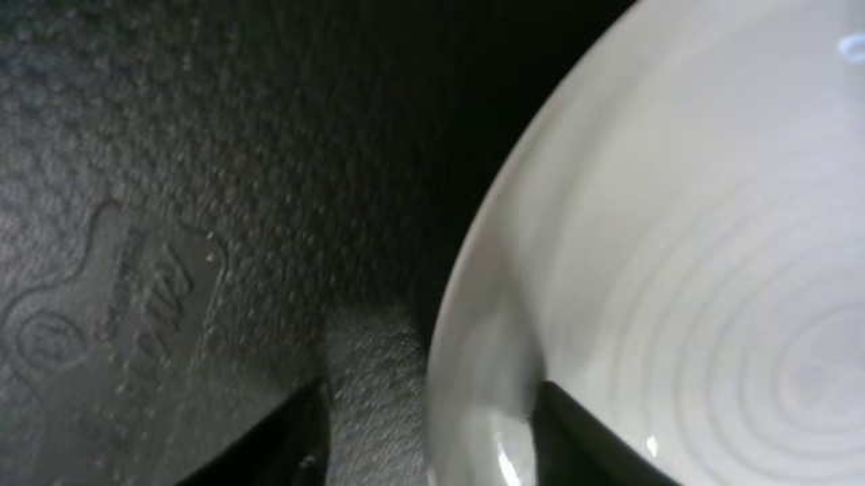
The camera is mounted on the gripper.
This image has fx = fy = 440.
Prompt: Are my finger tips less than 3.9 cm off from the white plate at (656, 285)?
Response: No.

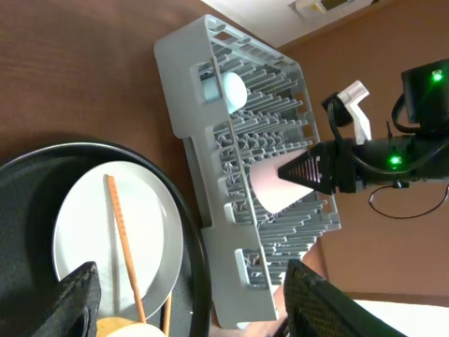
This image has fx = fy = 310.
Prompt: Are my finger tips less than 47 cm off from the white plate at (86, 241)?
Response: Yes.

